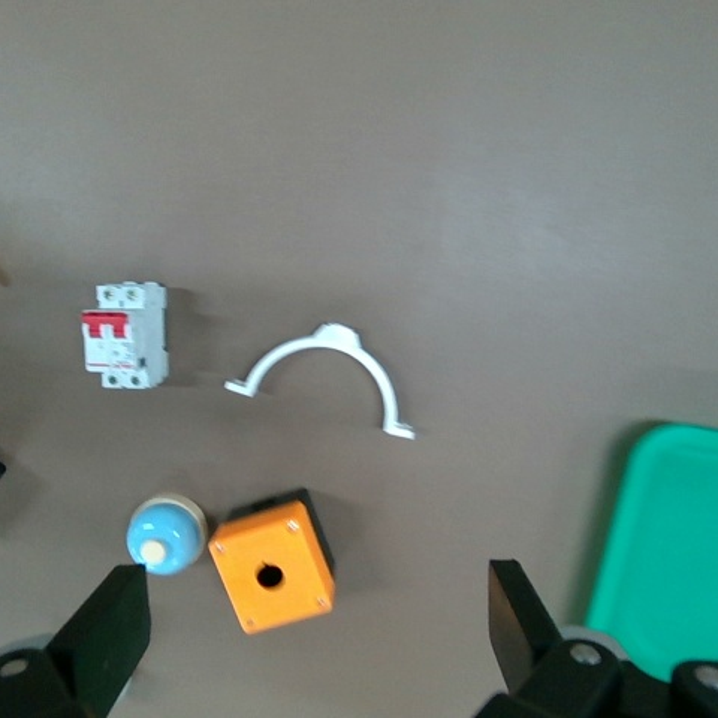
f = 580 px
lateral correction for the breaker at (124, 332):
Left.
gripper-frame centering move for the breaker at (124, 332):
Left 0.149 m and up 0.051 m.
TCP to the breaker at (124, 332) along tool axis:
0.251 m.
